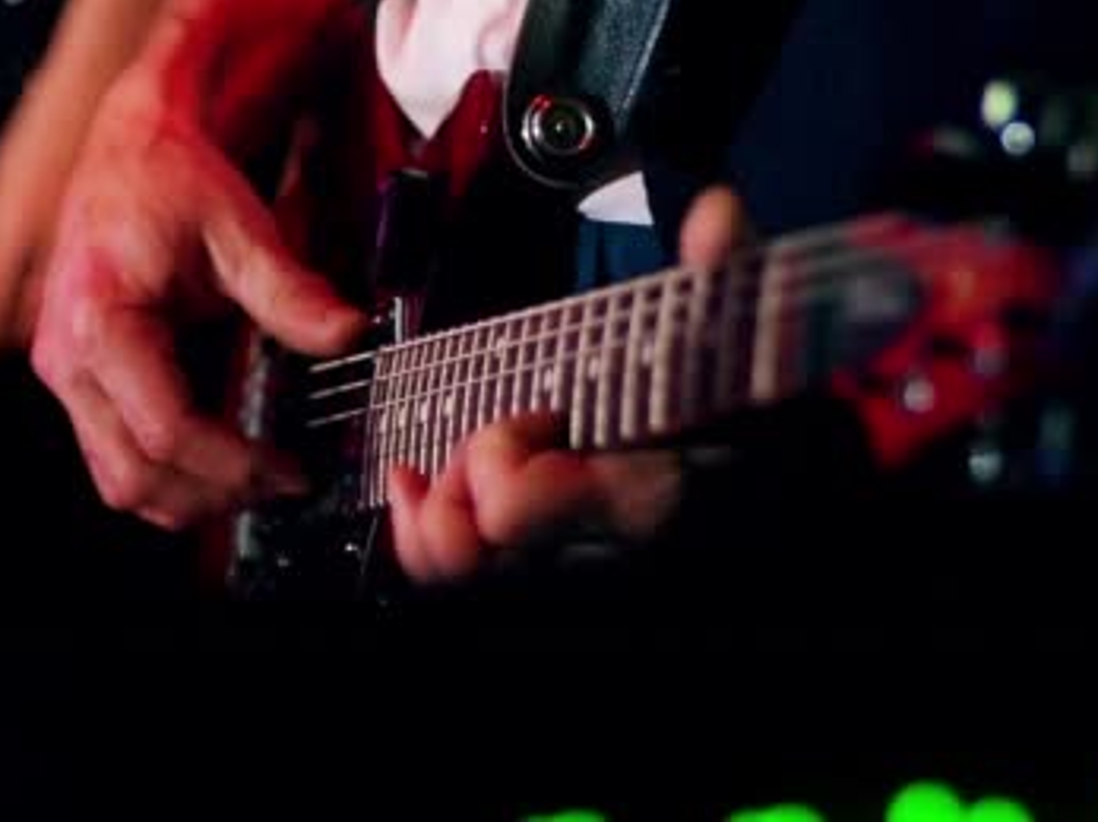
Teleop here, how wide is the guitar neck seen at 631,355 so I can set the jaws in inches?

Approx. 2.4 in.

